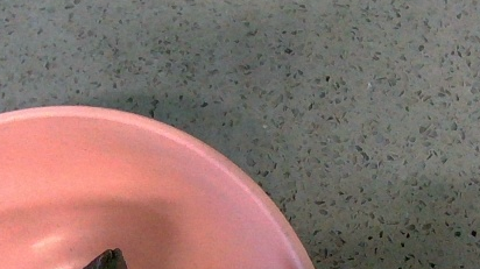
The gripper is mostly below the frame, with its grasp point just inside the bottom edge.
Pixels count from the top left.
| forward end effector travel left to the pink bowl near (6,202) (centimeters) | 3.2 |
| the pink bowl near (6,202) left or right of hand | left |
